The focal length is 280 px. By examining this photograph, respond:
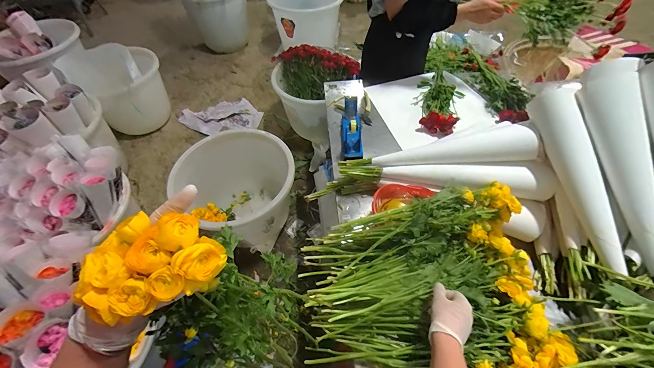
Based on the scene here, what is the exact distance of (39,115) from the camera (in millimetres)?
1218

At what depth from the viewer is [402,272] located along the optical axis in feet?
2.08

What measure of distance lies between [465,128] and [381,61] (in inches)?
16.89

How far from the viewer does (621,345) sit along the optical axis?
466mm

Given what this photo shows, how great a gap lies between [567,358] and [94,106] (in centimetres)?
203.4

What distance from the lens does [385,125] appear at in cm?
100.6

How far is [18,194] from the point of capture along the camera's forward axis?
1.10 m

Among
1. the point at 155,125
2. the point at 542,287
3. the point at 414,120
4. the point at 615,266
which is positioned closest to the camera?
the point at 615,266

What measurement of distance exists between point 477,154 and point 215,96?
2345mm

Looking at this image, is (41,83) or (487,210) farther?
(41,83)

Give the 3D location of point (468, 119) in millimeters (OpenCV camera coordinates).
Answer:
(503, -231, 1007)

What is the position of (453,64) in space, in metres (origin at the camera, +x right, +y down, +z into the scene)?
(0.663, -0.624, 1.480)

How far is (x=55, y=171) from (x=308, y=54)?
1.45 m

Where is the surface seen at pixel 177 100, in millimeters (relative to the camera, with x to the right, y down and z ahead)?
(-1343, -745, 2536)

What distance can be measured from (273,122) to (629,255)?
78.44 inches

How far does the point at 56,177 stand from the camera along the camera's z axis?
1.16 metres

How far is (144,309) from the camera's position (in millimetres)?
223

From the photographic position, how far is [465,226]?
62.4cm

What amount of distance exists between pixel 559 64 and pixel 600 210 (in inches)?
66.10

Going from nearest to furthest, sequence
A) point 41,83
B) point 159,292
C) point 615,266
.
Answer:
point 159,292, point 615,266, point 41,83

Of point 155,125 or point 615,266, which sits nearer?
point 615,266

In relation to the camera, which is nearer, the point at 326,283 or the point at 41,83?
the point at 326,283

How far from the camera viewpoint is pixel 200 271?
0.770 feet
